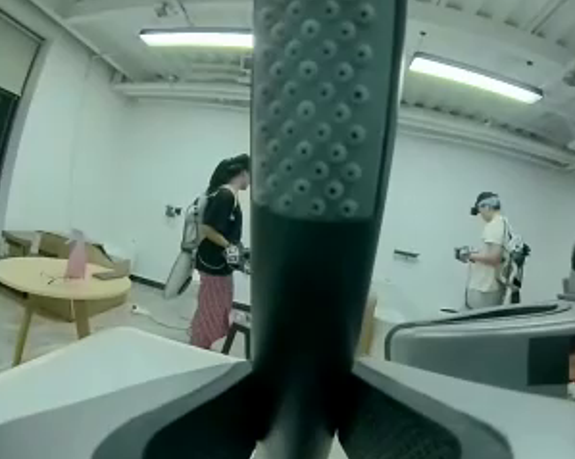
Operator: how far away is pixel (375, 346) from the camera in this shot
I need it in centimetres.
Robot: about 253.8 cm
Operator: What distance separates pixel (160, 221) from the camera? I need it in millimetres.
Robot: about 3418 mm
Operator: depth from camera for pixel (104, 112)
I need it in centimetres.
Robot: about 313.3 cm
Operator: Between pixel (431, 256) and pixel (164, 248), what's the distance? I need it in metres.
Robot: about 3.184 m
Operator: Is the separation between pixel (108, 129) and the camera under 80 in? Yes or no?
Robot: no
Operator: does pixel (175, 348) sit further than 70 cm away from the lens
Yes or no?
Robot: yes
